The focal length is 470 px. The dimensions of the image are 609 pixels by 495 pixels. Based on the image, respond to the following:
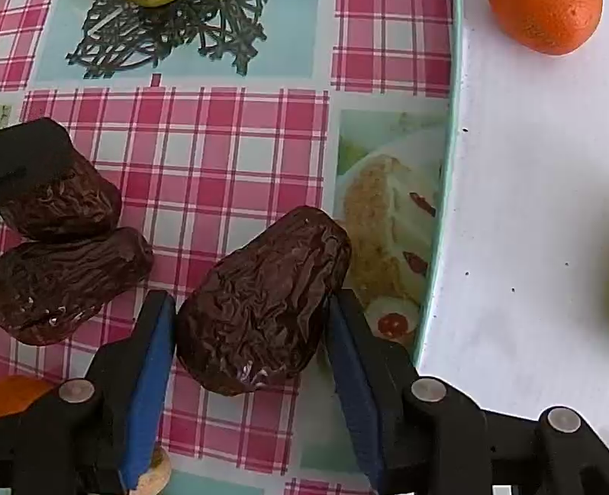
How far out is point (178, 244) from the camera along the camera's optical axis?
14.8 centimetres

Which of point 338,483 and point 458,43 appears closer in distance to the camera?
point 458,43

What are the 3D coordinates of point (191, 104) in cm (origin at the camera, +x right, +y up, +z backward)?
(-3.8, 4.8, -14.9)

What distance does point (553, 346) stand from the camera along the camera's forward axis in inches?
5.10

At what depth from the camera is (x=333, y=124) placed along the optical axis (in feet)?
0.47

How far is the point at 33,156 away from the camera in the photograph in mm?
110

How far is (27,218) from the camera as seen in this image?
12.7cm

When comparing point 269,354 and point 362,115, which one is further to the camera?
point 362,115

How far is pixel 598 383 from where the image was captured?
12.7cm

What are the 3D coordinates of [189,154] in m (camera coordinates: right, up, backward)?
(-0.038, 0.030, -0.149)

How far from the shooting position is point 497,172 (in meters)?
0.13

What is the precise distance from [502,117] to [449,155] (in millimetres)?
37

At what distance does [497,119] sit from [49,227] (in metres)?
0.14

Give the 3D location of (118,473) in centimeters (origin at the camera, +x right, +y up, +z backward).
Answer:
(-2.8, -3.8, -6.6)

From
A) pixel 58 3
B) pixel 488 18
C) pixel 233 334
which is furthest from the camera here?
pixel 58 3

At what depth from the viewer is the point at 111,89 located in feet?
0.50

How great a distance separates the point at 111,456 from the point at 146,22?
0.15 metres

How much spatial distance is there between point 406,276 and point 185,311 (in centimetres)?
6.5

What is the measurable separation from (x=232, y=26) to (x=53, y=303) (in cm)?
11.1

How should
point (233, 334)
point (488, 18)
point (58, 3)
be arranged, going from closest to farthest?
point (233, 334) < point (488, 18) < point (58, 3)

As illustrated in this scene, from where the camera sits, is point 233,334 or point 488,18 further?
point 488,18

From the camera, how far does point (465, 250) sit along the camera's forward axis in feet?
0.44

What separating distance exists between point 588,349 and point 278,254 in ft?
0.34
